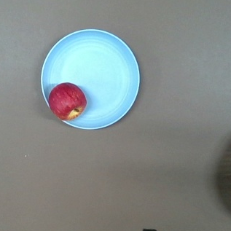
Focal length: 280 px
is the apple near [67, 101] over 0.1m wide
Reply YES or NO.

NO

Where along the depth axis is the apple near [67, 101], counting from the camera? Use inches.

21.1in, roughly.

